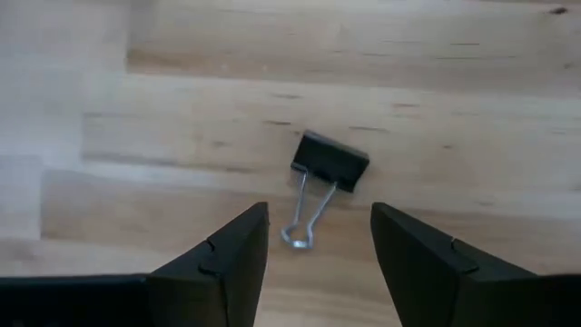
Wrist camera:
How far off is the black binder clip located at (329,162) from the hand's fingertips (cm)?
4cm

